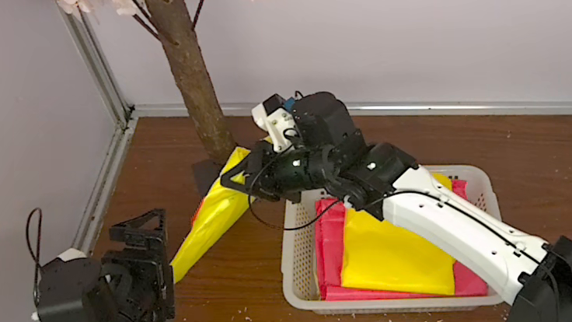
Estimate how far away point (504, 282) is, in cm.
56.9
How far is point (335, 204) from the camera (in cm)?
68.2
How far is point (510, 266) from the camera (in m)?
0.567
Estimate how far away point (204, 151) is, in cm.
101.9
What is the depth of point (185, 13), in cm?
81.2
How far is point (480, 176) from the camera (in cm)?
98.9
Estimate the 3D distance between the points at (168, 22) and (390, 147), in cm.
37.4
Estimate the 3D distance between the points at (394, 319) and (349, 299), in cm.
12.5
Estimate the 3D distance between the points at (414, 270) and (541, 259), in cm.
31.2
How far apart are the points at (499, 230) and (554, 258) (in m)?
0.061
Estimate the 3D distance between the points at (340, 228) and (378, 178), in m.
0.309
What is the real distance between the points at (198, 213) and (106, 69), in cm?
53.5
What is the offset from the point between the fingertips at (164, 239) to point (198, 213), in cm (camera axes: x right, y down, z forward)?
3.1, -2.9, 5.1
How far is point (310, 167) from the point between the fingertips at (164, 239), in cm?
21.9
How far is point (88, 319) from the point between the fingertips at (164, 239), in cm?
21.9
